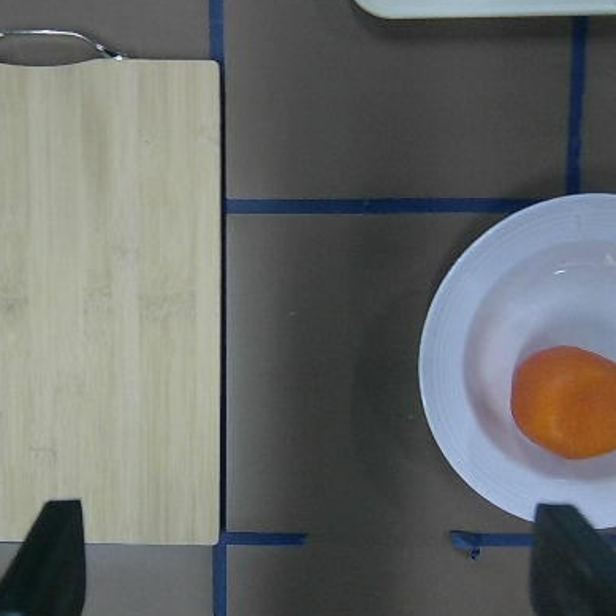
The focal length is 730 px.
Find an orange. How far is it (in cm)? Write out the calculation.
Pixel: (574, 396)
Edges: (574, 347), (574, 458)
Apparent size = 458 − 347 = 111 px
Physical size ≈ 7.0 cm
Depth = focal length × physical size ÷ apparent size = 730 × 7.0 ÷ 111 = 46.0 cm
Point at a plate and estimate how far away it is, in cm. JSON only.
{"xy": [612, 274], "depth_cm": 49.1}
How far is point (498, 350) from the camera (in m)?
0.50
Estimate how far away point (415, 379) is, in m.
0.52
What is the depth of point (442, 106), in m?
0.49
